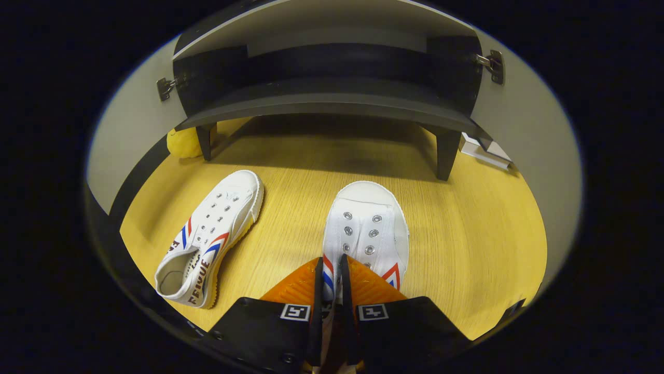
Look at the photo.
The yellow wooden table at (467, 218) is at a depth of 18 centimeters.
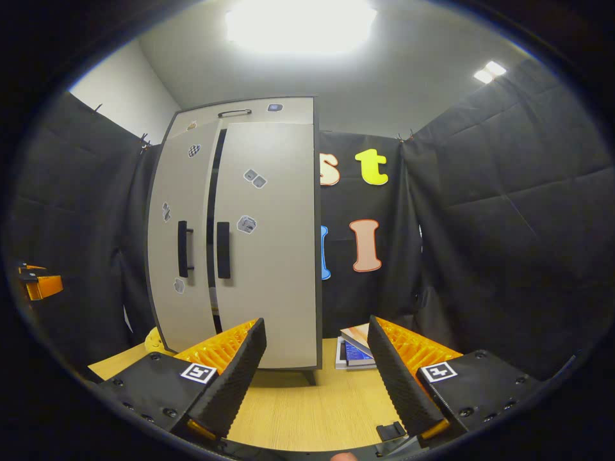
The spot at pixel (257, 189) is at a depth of 47 centimeters.
